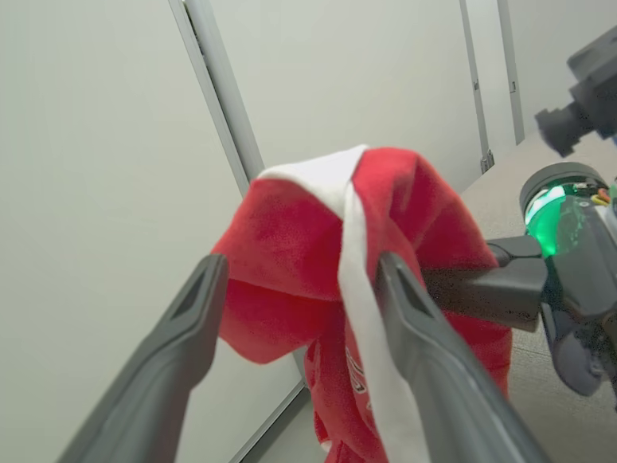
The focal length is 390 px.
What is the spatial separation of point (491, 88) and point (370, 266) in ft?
4.724

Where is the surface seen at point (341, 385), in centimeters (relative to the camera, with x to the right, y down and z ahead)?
(1.3, 5.8, 14.5)

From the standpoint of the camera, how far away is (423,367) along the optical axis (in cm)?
7.1

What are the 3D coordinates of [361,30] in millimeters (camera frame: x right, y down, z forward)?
(130, -493, 951)

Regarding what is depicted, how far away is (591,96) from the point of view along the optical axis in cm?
12.0

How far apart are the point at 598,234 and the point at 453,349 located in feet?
0.370

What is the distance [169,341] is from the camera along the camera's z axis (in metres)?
0.076

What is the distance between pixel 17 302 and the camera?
47.9cm

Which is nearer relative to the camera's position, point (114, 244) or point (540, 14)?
point (114, 244)

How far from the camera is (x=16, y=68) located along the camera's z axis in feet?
1.540

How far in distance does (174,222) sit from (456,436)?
0.622 metres

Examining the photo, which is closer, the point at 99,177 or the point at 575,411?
the point at 575,411

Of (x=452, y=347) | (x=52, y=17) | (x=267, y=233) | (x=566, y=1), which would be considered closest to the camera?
(x=452, y=347)

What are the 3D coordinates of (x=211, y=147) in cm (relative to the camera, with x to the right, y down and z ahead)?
(-16.7, -14.6, 67.4)

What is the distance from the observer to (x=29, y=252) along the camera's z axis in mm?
487

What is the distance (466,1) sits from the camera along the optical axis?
125.4 centimetres

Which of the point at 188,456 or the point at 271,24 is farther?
the point at 271,24

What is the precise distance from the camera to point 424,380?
0.229 ft

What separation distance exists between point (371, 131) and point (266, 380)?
652 mm

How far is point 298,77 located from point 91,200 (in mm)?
477

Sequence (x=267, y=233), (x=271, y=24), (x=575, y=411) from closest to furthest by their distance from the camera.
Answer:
(x=267, y=233)
(x=575, y=411)
(x=271, y=24)

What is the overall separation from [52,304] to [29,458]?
0.660ft

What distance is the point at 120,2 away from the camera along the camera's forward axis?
554 mm
